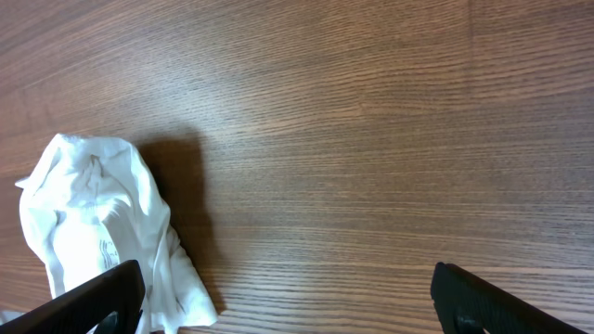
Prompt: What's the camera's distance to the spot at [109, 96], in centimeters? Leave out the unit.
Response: 31.9

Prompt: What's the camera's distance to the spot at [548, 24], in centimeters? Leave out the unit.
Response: 18.5

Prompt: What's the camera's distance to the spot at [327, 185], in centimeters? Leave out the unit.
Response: 25.3

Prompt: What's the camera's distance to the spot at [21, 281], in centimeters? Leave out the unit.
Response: 44.3

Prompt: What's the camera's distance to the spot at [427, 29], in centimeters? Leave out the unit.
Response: 20.8

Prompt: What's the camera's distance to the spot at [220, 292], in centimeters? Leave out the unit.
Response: 31.5

